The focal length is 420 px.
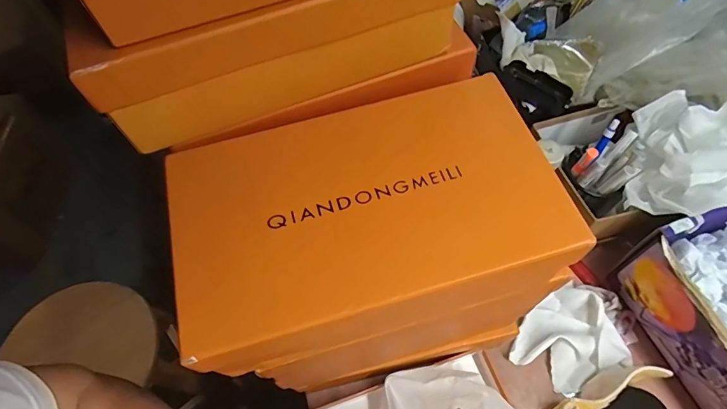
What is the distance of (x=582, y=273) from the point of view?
651 mm

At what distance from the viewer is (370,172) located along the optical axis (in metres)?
0.40

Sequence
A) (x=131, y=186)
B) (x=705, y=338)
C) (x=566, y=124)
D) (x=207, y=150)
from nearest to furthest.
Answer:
(x=207, y=150), (x=705, y=338), (x=566, y=124), (x=131, y=186)

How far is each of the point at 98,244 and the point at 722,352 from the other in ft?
5.93

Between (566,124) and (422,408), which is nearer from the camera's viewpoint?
(422,408)

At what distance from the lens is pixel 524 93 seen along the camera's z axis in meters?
0.69

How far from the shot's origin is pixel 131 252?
162.4 centimetres

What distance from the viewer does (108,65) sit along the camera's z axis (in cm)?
28.1

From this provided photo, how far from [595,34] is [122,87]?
2.337 feet

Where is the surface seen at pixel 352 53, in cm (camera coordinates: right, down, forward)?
(-0.9, -12.5, 35.6)

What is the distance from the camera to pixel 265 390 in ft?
3.72

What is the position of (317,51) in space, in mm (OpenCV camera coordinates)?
(-37, -120, 339)

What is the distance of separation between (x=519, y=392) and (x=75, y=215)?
1653 mm

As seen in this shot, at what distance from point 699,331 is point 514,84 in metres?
0.42

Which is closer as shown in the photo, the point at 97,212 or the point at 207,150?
the point at 207,150

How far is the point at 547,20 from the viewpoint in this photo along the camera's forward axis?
73.5 cm

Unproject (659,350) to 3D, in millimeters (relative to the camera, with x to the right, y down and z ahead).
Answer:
(402, 200, 572)

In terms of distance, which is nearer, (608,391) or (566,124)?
(608,391)

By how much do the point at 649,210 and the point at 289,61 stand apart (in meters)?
0.51

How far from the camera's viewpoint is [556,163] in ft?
1.78

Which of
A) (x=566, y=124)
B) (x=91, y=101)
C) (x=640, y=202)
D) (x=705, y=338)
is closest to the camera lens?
(x=91, y=101)

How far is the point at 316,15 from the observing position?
0.31 meters

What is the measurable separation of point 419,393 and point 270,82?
1.343ft
